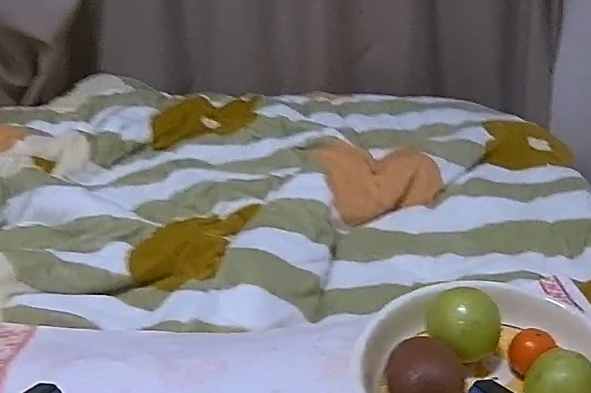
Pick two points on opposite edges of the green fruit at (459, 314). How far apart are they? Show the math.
Physical size ≈ 5.7 cm
Opposite edges: (436, 295), (497, 346)
Apparent size = √((497 − 436)² + (346 − 295)²) = 80 px
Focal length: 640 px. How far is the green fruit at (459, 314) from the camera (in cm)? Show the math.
Depth = focal length × physical size / apparent size = 640 × 5.7 / 80 = 45.6 cm
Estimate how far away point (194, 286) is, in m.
0.81
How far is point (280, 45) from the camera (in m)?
1.49
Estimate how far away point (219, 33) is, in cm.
146.3
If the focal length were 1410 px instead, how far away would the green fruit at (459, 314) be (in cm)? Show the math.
Depth = focal length × physical size / apparent size = 1410 × 5.7 / 80 = 100.5 cm
